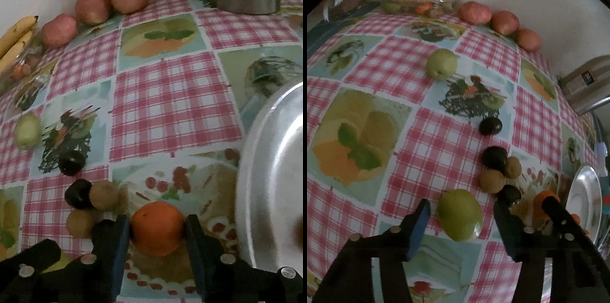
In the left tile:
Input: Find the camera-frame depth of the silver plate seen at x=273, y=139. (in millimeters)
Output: 136 millimeters.
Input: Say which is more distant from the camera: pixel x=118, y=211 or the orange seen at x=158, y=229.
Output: Pixel x=118, y=211.
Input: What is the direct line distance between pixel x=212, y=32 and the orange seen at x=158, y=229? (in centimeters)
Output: 25.0 centimeters.
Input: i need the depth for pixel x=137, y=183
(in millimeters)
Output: 176 millimeters.
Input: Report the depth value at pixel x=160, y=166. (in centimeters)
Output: 17.6 centimeters.
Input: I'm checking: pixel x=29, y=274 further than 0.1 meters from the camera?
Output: No.
